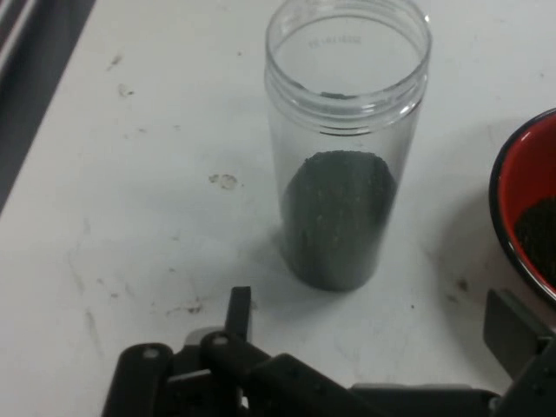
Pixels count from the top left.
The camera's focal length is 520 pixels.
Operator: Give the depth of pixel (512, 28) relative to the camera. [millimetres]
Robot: It's 438 mm away.
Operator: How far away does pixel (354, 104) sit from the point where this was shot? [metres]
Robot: The camera is 0.180 m from pixel (354, 104).
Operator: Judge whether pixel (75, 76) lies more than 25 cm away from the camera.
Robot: Yes.
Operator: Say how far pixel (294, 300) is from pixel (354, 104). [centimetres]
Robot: About 17.9 cm.
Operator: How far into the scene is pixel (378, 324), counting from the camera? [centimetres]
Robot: About 32.0 cm.
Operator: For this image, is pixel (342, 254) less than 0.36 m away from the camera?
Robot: Yes.
